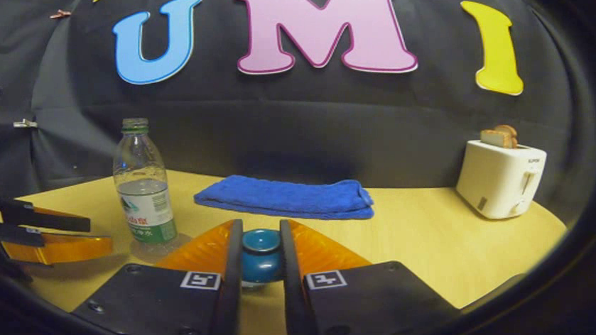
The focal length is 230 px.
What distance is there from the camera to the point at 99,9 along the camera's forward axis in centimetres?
37.7

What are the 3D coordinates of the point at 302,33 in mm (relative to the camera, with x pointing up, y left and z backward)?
(323, -21, -407)

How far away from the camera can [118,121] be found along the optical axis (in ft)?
1.81

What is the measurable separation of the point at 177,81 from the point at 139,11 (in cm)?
35.2

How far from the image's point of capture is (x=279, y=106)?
19.07 inches

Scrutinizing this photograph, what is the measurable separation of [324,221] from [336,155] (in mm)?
188

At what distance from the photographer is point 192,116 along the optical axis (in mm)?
525

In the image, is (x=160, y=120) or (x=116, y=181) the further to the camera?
(x=160, y=120)

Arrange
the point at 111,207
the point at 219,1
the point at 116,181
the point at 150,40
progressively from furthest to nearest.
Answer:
the point at 150,40 > the point at 219,1 > the point at 111,207 > the point at 116,181

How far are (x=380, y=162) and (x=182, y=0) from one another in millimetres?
729

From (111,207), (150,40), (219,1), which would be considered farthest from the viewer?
(150,40)

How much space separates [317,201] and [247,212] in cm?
14.0

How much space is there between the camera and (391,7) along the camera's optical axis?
0.35 metres

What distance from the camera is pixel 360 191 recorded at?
466 millimetres

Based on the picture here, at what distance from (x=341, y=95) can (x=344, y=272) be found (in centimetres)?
43.9

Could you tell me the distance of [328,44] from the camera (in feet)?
1.34

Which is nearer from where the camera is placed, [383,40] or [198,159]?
[383,40]

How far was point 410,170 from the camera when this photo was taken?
1.644 ft

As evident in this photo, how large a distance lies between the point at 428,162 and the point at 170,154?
70.3cm

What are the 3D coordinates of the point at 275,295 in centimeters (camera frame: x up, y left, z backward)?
(-16.0, 1.7, -21.0)

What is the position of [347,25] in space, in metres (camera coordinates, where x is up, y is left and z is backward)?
(0.336, -0.121, -0.387)

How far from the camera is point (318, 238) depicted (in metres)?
0.12

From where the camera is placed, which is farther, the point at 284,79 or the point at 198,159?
the point at 198,159
